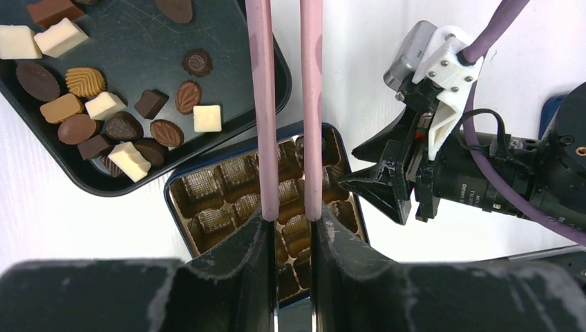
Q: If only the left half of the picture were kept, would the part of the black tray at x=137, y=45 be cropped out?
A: no
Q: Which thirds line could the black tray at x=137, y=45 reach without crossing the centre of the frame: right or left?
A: left
